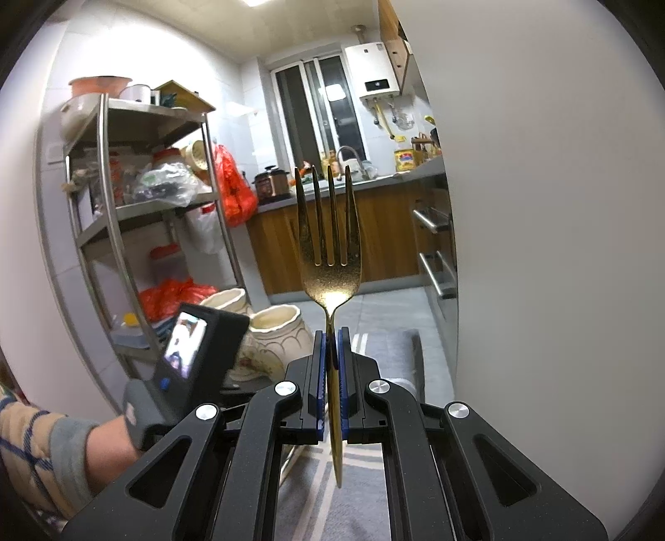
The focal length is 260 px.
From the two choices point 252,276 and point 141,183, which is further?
point 252,276

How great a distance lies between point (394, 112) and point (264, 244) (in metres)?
1.557

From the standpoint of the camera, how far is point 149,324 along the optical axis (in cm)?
59.1

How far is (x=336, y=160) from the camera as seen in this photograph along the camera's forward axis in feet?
6.998

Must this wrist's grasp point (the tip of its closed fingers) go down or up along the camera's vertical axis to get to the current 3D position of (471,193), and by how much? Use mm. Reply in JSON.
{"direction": "up", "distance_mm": 92}

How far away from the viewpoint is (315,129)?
2143 mm

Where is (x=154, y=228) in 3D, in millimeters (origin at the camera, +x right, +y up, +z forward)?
(-848, 220, 984)

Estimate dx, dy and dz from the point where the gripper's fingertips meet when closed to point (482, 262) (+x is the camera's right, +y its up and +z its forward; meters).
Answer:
(0.104, 0.045, 0.029)

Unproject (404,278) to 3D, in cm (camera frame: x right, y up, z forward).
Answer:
(50.3, -2.4, 176.7)

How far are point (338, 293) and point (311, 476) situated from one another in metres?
0.204

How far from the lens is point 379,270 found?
5.838ft

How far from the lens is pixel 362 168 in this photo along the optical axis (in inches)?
77.92

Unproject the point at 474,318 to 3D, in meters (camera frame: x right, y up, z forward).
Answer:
(0.117, -0.036, 0.188)

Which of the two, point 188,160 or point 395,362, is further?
point 188,160

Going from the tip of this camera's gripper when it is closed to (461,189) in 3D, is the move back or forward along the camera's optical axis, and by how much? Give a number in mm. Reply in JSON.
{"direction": "forward", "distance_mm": 38}

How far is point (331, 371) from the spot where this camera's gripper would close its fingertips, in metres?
0.026

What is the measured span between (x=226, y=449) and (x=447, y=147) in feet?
0.739

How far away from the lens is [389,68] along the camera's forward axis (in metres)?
1.566

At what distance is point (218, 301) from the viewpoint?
0.393m

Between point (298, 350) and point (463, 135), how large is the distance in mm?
305

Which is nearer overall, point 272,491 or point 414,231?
point 272,491

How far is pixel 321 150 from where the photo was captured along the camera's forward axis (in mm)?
2203

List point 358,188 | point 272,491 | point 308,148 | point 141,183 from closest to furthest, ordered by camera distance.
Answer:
point 272,491 → point 141,183 → point 358,188 → point 308,148

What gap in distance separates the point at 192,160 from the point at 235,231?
24.34 inches

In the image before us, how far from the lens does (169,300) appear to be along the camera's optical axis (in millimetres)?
750

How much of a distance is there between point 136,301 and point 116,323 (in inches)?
12.33

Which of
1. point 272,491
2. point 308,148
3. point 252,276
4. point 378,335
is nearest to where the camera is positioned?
point 272,491
